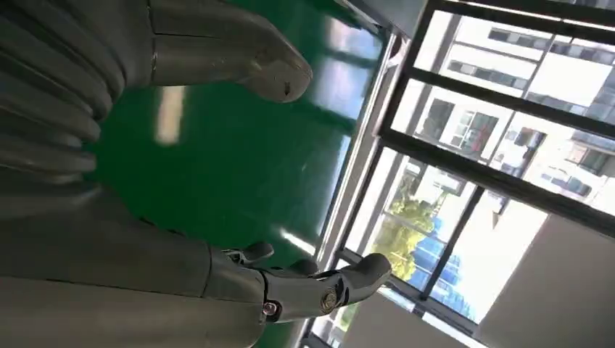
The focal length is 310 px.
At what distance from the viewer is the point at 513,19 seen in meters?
2.947

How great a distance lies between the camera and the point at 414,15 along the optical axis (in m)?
0.657

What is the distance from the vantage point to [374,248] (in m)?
3.590

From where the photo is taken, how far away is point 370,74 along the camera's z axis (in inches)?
30.14

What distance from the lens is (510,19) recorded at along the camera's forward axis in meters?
2.953

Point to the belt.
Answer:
[218, 167]
